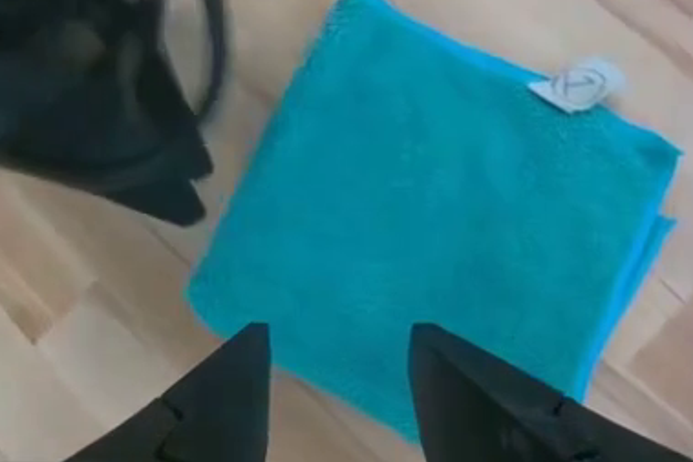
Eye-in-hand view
Query: hmm, the white tag... left of my hand or right? Reply in plain English.
Result: Going by the photo, right.
Query: lateral offset of the folded teal towel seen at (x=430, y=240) from the gripper fingers? No need to be exact. Reply in plain English.
Result: Just about 50 millimetres to the right.
Query: Based on the wrist camera, what up or down move of the end effector aligns it with the white tag? No need to be exact. Reply in plain English.
Result: Estimate: 31 millimetres up.
